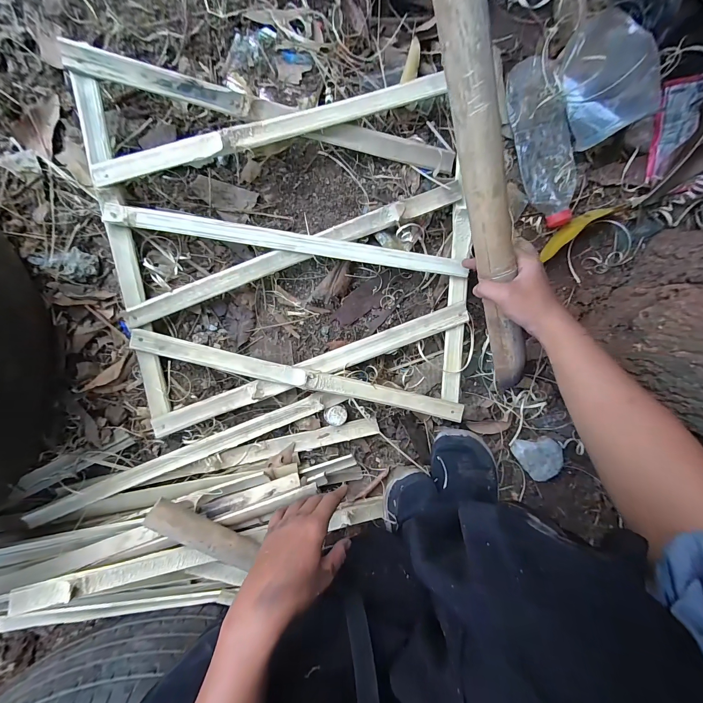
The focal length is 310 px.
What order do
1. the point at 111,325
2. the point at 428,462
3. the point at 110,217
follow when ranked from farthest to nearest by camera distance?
the point at 428,462 > the point at 111,325 > the point at 110,217

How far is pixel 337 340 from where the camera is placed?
0.498 m

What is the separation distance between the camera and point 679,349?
1.082ft

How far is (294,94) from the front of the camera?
1.431 feet

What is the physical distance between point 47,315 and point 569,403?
655 mm

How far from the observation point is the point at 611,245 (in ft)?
1.543

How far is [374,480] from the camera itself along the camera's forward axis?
0.531 metres

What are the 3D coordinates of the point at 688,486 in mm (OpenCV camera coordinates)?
(262, 105, 240)

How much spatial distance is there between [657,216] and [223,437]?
2.455 feet

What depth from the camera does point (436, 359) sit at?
52.1 centimetres

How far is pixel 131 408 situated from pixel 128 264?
0.704ft

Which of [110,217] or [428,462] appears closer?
[110,217]

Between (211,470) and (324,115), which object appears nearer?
(324,115)

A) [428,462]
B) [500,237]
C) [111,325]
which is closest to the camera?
[500,237]

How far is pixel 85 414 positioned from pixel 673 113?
0.931m

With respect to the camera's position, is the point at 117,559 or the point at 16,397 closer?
the point at 16,397

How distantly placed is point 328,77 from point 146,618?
2.815 ft

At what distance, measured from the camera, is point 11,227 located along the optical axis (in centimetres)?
41.0

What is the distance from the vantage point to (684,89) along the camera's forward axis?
42.2cm

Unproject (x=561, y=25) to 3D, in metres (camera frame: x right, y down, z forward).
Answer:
(0.298, -0.461, 0.437)

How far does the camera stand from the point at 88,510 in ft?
1.501

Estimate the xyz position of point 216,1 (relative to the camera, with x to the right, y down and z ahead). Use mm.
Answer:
(-181, -468, 412)

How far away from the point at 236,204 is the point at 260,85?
0.543 ft
